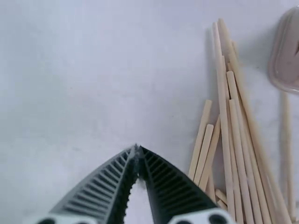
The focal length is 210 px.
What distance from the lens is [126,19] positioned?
0.185 m

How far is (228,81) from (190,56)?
38 millimetres

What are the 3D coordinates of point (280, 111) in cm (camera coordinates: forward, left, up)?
(17.7, -10.9, 0.0)

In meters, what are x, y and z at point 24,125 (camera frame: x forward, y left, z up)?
(0.190, 0.112, -0.012)

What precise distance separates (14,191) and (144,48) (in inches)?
6.85

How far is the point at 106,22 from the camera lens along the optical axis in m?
0.186

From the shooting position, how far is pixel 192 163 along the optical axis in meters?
0.177

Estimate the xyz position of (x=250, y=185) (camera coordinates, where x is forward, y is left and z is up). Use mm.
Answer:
(170, -81, -59)

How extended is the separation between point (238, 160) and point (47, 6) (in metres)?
0.212

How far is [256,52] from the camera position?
17.9cm

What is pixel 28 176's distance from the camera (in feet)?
0.622

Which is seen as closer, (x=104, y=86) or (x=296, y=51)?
(x=296, y=51)

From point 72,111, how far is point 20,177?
0.077 m

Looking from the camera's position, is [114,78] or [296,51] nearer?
[296,51]

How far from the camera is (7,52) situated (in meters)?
0.191

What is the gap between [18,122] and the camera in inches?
7.50

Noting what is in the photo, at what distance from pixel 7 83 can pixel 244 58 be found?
0.209 metres

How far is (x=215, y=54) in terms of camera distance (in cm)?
18.0

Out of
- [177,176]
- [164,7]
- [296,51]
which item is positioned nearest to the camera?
[177,176]

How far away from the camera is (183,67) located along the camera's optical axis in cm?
18.2

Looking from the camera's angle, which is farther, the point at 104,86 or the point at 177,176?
the point at 104,86

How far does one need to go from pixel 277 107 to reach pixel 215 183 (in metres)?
0.082

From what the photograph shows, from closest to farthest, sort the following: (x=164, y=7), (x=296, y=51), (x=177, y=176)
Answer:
(x=177, y=176) < (x=296, y=51) < (x=164, y=7)
